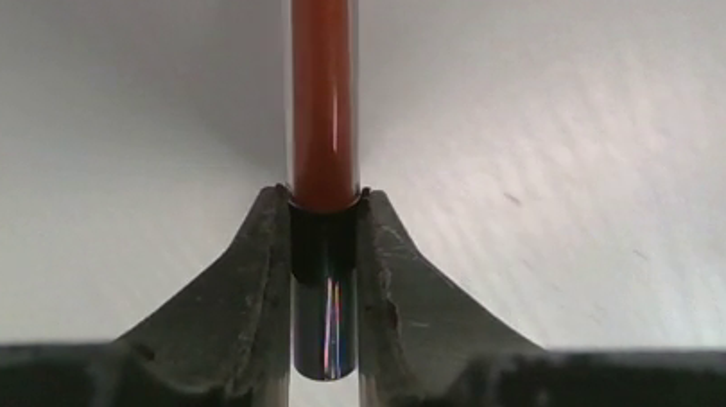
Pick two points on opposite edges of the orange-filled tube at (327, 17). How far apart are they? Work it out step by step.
Real size ≈ 1.2 cm
Opposite edges: (285, 18), (355, 17)
Size in the image = √((355 − 285)² + (18 − 17)²) = 70 px
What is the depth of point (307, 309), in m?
0.136
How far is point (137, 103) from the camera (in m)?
0.149
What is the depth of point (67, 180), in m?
0.154
